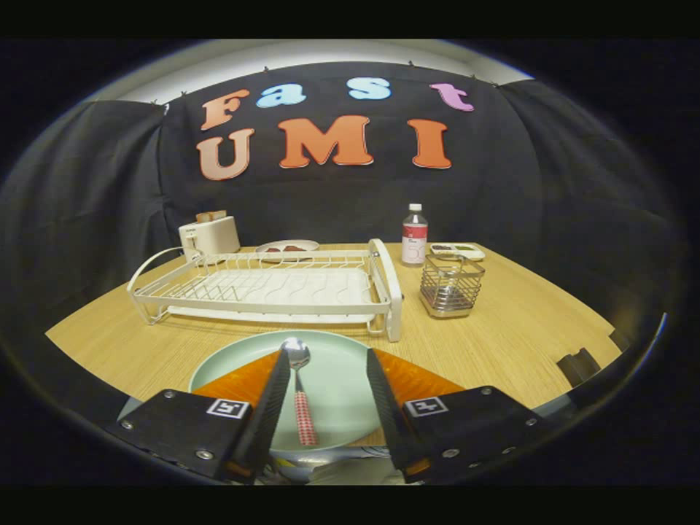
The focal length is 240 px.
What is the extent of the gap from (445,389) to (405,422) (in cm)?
3.4

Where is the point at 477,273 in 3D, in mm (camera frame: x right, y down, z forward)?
(183, 16, 307)

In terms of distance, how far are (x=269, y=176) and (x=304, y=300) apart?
0.639 m

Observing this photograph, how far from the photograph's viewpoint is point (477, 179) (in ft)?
2.539

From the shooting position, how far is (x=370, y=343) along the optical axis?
0.294m

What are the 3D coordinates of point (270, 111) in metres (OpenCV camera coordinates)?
(-0.283, -0.685, 0.711)

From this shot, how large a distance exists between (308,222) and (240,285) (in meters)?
0.463

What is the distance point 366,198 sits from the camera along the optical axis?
2.700 feet

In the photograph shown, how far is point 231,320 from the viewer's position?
340 mm

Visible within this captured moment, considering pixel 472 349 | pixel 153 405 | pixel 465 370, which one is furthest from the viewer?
pixel 472 349

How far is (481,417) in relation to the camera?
5.8 cm

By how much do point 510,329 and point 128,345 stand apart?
60.2cm

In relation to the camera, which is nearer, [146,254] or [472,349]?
[472,349]

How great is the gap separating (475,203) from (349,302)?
72.4 cm

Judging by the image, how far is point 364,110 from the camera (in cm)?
70.7

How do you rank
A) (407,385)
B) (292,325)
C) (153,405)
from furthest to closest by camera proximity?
(292,325)
(407,385)
(153,405)

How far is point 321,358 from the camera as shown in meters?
0.248

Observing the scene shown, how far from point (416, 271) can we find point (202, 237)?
58.4 cm

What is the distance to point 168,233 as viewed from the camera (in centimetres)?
83.8

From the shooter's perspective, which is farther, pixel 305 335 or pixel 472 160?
pixel 472 160

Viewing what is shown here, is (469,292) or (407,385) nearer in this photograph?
(407,385)

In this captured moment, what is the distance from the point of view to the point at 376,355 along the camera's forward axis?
137 millimetres

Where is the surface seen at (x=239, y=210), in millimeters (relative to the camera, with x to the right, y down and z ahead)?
(-429, -242, 849)
